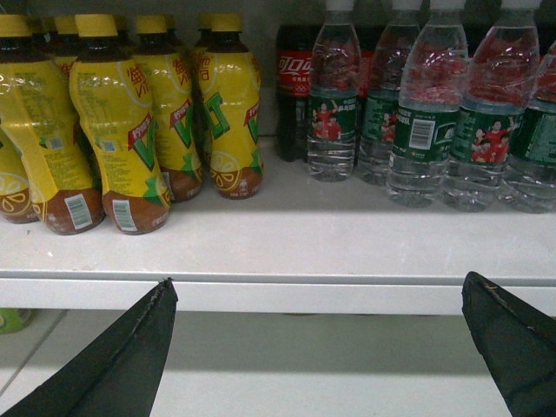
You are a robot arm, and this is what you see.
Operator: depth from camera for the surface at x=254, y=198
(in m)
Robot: 0.444 m
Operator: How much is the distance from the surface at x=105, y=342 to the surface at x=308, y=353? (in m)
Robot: 0.515 m
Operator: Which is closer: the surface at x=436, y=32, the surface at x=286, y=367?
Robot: The surface at x=436, y=32
